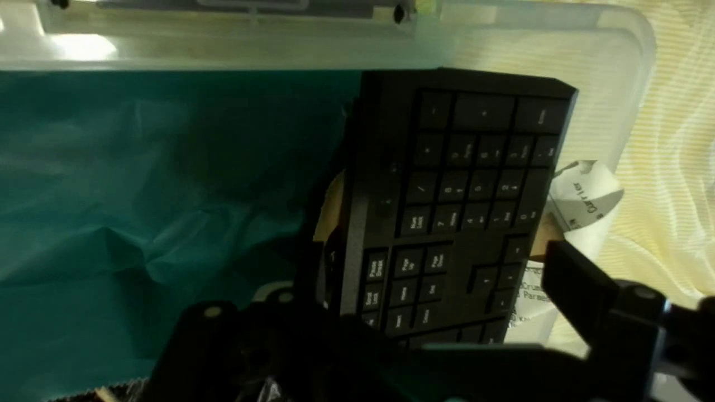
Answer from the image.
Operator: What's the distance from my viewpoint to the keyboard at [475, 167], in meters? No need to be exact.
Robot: 0.21 m from the camera.
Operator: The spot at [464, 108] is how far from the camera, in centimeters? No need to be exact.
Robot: Estimated at 19 cm.
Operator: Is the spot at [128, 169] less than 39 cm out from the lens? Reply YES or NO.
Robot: YES
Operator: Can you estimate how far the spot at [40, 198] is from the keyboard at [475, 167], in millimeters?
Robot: About 199 mm, straight-line.
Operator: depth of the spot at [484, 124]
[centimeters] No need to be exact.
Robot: The spot at [484, 124] sits about 20 cm away.
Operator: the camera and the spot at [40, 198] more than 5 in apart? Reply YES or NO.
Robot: YES
